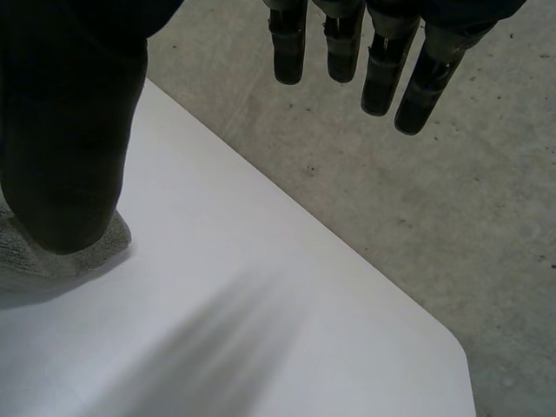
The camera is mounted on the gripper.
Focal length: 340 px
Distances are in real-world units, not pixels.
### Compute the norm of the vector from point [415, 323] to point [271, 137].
45.3 centimetres.

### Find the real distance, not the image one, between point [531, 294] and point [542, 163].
22.6 centimetres.

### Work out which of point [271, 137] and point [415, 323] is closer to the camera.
Point [415, 323].

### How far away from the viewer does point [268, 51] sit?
68.6 centimetres.

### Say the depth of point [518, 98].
53.9 centimetres.

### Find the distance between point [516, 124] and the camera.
54.7 centimetres.

